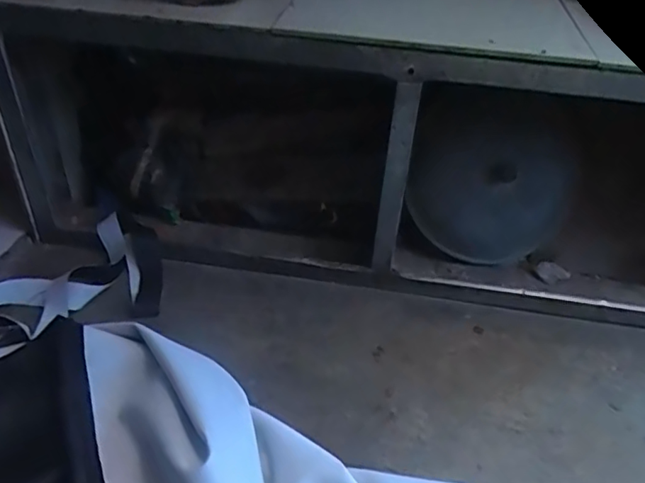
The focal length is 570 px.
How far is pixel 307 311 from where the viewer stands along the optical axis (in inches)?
33.00

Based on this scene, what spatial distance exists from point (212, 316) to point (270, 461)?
0.27m

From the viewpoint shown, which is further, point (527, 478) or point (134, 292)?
point (134, 292)

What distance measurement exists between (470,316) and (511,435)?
204 millimetres

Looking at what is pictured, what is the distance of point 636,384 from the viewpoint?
2.578 feet

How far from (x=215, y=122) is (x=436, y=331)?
0.47 meters

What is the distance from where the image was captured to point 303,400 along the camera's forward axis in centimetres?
74.1

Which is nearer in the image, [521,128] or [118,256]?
[521,128]

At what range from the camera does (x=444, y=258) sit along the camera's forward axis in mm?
910

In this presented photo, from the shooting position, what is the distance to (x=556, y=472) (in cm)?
68.0

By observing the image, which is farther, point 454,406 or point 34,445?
point 454,406

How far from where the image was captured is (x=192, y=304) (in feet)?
2.75

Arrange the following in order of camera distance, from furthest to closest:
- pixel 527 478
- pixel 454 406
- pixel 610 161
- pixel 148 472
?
pixel 610 161
pixel 454 406
pixel 527 478
pixel 148 472

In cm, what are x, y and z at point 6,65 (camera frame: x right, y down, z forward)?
(-48.4, -26.9, 86.8)

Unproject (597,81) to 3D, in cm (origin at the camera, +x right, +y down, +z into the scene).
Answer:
(32.7, -19.0, 67.4)

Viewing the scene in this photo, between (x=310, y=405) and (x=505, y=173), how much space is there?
0.44m

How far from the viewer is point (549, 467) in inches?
26.97

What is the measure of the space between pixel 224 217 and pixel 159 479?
47.0 centimetres

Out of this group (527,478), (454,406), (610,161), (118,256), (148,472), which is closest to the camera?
(148,472)

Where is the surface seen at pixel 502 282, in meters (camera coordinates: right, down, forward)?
(0.286, 0.065, 0.902)

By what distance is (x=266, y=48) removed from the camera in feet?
2.48

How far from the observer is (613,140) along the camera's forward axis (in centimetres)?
81.4

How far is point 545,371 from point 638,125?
370 mm
